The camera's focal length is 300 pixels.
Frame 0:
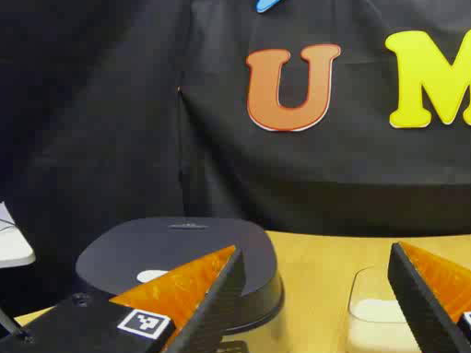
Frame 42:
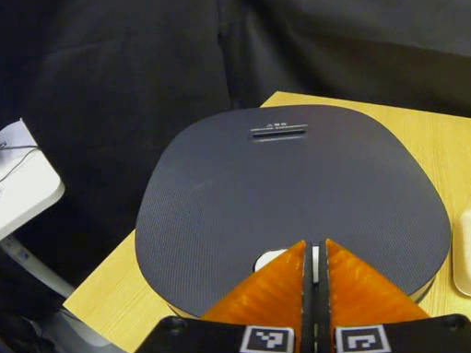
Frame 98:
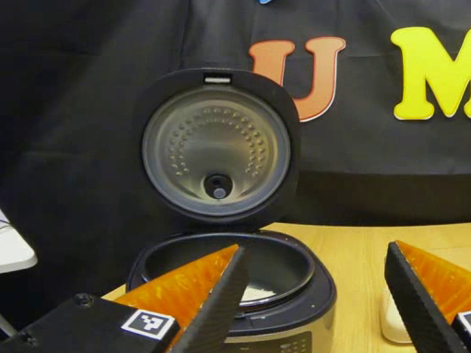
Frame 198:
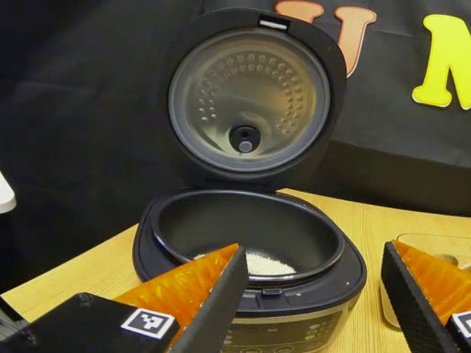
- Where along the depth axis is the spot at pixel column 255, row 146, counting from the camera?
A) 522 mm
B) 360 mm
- B) 360 mm
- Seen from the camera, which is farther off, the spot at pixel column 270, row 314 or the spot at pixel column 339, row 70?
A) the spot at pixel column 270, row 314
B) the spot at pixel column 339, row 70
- B) the spot at pixel column 339, row 70
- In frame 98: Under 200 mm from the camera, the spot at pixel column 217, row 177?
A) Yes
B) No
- B) No
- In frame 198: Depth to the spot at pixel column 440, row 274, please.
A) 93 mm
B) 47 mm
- A) 93 mm
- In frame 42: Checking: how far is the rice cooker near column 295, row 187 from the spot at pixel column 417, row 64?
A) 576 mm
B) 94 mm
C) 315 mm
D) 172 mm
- A) 576 mm
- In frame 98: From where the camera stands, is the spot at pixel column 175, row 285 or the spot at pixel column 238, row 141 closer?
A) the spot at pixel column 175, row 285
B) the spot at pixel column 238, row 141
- A) the spot at pixel column 175, row 285
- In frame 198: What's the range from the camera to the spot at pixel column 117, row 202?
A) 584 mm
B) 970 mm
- B) 970 mm
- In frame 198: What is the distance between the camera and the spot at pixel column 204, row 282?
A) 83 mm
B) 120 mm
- B) 120 mm
